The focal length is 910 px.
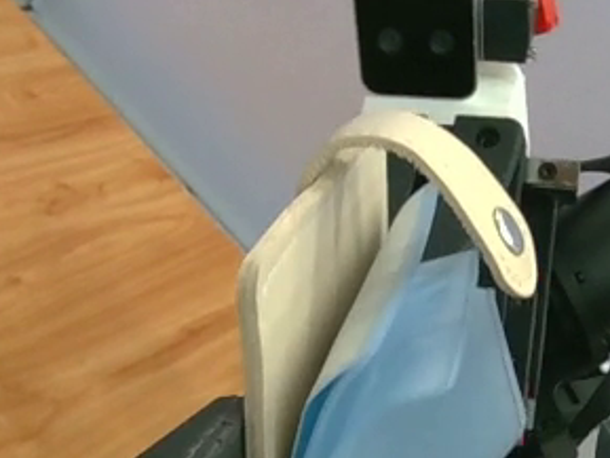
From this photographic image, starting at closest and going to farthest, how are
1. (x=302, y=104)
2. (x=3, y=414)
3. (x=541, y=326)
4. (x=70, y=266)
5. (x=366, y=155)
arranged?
(x=366, y=155) < (x=541, y=326) < (x=3, y=414) < (x=70, y=266) < (x=302, y=104)

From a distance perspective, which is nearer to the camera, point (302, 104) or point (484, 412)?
point (484, 412)

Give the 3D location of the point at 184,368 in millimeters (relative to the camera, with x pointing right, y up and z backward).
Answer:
(-103, -123, -816)

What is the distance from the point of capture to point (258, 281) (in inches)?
5.60

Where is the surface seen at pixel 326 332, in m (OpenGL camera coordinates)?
(0.004, -0.019, -0.166)

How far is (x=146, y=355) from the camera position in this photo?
0.80 metres

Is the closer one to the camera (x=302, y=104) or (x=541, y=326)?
(x=541, y=326)

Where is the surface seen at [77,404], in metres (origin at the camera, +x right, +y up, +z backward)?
(-0.172, -0.136, -0.723)

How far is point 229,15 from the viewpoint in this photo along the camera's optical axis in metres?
1.02

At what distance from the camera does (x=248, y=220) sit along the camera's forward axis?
3.521 ft

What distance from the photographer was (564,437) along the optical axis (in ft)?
1.26

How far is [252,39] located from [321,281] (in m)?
0.87

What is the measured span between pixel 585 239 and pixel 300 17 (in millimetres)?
673

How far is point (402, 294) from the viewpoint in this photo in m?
0.17

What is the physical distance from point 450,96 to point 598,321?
122 millimetres

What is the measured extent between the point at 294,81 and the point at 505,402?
85.9 cm

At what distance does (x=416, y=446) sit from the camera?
5.88 inches

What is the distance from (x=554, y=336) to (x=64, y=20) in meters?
0.88

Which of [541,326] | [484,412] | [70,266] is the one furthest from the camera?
[70,266]

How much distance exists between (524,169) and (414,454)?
0.15m

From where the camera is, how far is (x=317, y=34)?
3.191 feet

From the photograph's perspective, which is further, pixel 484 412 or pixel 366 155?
pixel 366 155

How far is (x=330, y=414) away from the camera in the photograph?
0.477 ft
